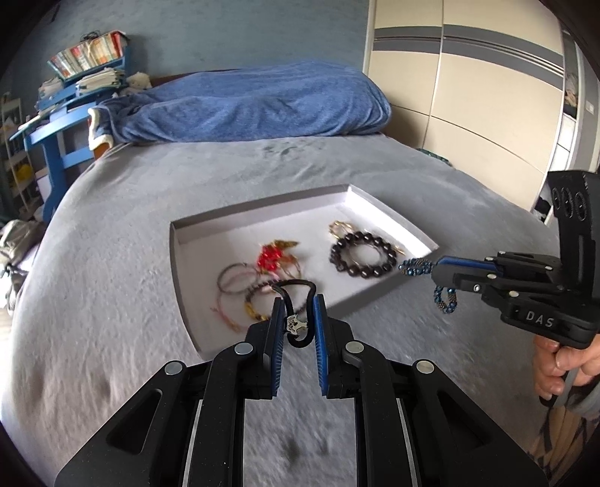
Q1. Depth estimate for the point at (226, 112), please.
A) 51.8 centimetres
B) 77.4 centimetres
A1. B)

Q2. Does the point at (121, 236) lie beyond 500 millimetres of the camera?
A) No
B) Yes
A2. A)

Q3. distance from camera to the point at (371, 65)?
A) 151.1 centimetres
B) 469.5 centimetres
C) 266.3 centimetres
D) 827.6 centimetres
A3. A)

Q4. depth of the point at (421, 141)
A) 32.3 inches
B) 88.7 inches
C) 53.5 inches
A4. C)

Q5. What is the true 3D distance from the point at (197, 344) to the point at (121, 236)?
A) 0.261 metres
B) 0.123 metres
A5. A)

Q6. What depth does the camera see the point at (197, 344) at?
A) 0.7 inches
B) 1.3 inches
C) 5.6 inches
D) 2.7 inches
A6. C)

